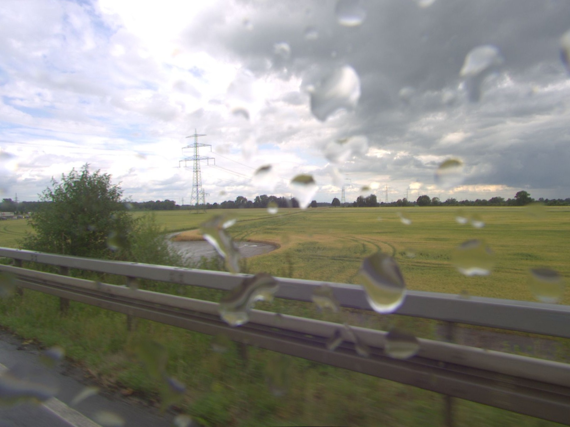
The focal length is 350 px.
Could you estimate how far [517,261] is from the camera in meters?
31.0

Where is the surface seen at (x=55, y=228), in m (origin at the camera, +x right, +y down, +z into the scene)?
(-6.35, 0.41, 10.18)

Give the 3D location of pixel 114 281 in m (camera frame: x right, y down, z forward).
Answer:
(-4.01, 1.56, 8.52)

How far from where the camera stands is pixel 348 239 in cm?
5249

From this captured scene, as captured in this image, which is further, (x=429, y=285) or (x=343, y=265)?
(x=343, y=265)

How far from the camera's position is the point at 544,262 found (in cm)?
3049

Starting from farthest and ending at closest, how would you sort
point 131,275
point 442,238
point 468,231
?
point 468,231
point 442,238
point 131,275

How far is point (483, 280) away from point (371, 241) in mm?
28681

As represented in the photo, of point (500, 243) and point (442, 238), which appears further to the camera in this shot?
point (442, 238)

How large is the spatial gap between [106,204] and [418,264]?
27.2m

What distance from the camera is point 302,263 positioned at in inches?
1270

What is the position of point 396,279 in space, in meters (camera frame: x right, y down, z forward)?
(7.88, 4.49, 24.00)

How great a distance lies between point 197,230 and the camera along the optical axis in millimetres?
76279

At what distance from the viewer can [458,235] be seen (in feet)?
184

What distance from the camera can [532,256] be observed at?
3382 cm

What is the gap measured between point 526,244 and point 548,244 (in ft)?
7.49

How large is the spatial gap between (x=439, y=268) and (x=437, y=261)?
4.03 m

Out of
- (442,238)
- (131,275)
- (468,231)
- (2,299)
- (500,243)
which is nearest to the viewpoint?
(131,275)

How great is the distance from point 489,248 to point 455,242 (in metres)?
6.43

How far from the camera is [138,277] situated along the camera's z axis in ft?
14.6

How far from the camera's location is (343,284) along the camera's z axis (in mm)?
23500

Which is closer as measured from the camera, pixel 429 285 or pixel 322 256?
pixel 429 285

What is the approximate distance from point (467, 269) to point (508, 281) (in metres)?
4.81
